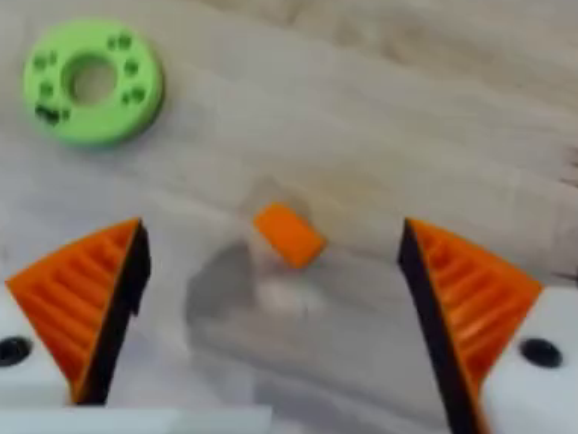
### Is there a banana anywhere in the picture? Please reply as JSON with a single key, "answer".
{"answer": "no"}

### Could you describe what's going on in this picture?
A gripper with two orange, ridged fingers is open above a pale, wood-like surface. A small orange block lies between the fingers, and a green ring with small holes sits off to the upper left. The picture is rather blurry.

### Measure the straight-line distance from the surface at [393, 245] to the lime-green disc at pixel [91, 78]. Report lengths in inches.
9.2

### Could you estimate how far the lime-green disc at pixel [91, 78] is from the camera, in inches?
14.5

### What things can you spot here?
Orange block, green ring, two gripper fingers, pale surface

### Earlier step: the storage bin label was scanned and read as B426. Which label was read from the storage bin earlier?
B426

